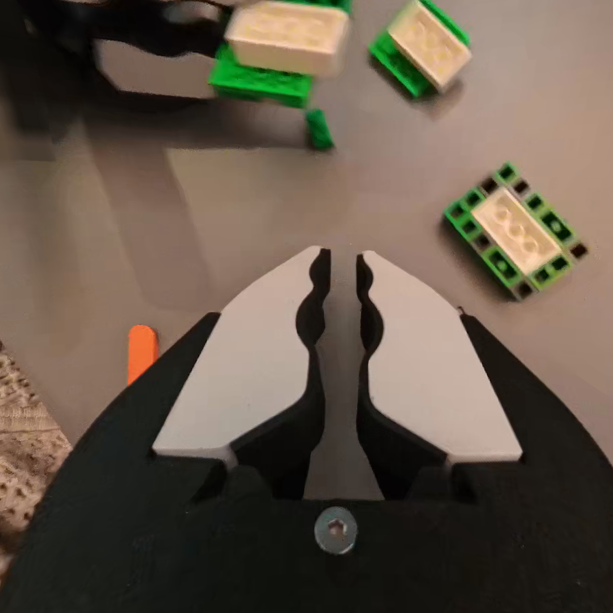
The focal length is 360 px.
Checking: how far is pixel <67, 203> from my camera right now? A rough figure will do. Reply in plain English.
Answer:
Roughly 22 centimeters.
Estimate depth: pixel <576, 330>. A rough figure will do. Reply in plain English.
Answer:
Somewhere near 14 centimeters.
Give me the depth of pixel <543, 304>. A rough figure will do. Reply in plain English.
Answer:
Pixel <543, 304> sits about 15 centimeters away.
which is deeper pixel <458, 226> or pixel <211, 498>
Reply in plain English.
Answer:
That's pixel <458, 226>.
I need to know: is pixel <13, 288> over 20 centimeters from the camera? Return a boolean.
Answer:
true
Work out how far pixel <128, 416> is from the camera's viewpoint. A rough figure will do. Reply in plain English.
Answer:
About 7 centimeters.
